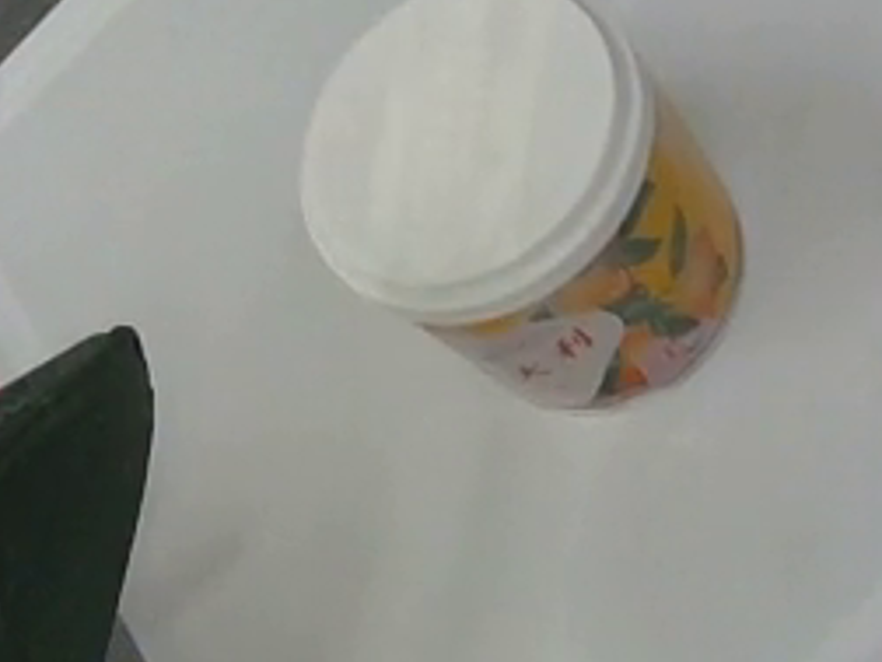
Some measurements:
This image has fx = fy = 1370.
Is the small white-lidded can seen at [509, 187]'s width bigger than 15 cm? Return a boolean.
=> false
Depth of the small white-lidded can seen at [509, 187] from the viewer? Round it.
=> From the lens, the small white-lidded can seen at [509, 187] is about 0.23 m away.
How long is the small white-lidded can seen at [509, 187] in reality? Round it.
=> Along its longest axis, the small white-lidded can seen at [509, 187] measures 0.09 m.
